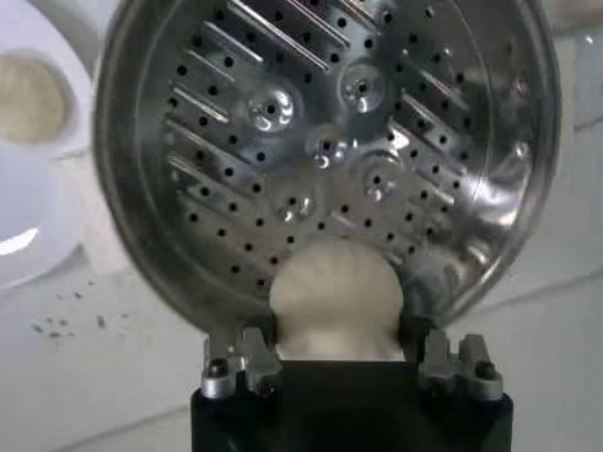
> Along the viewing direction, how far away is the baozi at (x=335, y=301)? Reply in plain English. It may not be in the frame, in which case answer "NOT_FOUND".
Depth: 8.7 inches.
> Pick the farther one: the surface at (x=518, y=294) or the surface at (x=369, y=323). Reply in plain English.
The surface at (x=518, y=294) is further.
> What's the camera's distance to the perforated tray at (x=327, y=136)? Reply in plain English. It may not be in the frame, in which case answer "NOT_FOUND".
Close to 12.2 inches.
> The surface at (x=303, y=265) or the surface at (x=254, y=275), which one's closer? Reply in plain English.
I'd say the surface at (x=303, y=265).
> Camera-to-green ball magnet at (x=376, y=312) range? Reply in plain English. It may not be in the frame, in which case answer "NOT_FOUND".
NOT_FOUND
